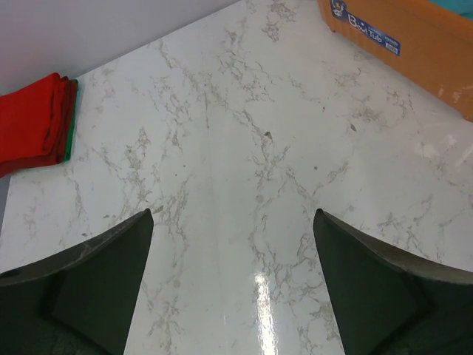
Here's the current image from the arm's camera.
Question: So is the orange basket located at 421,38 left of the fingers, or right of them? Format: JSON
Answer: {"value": "right"}

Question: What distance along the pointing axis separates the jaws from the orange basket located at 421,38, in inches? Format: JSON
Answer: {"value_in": 8.8}

